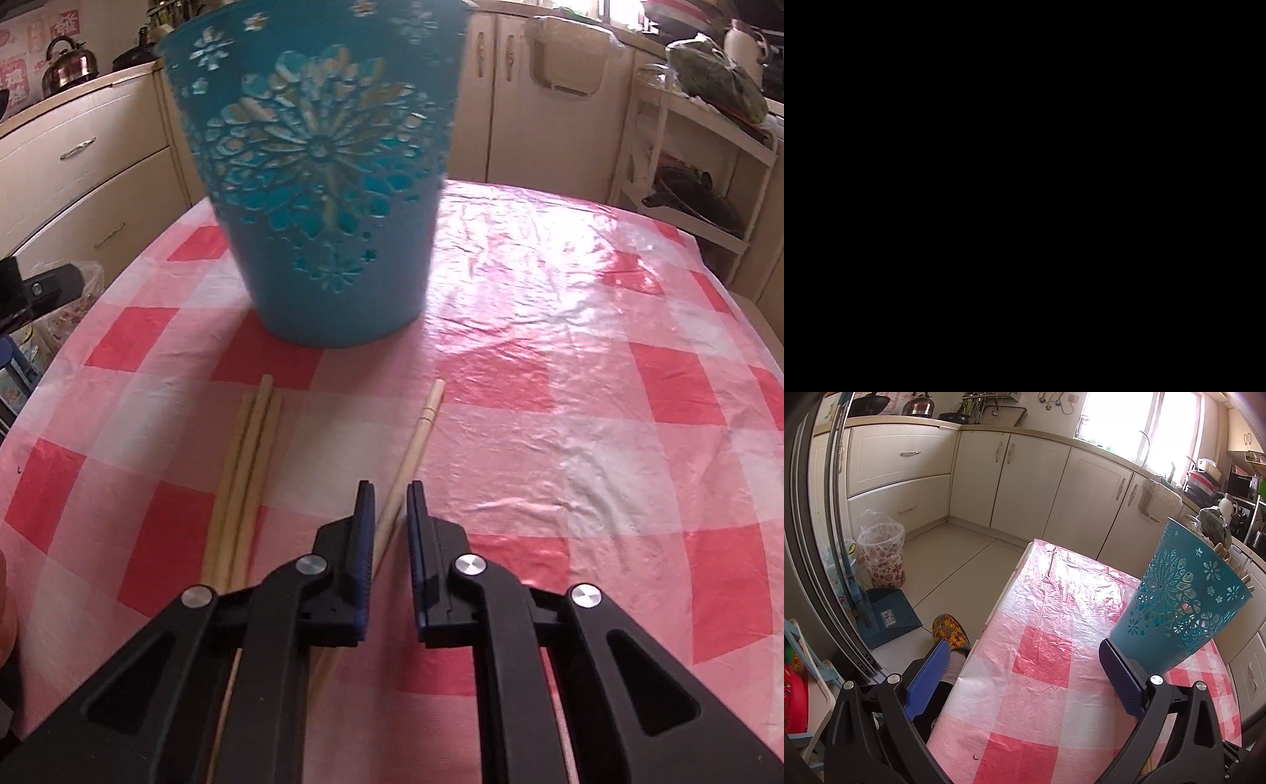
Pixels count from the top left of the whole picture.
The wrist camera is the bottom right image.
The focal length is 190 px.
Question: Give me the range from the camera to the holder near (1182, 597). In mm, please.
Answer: The camera is 114 mm from the holder near (1182, 597).

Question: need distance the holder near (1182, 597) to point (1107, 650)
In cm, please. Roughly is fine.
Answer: Roughly 9 cm.

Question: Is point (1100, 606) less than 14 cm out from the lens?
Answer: Nope

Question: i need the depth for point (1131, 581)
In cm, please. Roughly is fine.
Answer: Close to 35 cm.

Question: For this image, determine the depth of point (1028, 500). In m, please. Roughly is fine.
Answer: Roughly 1.06 m from the viewpoint.

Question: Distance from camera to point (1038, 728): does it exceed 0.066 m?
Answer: Yep

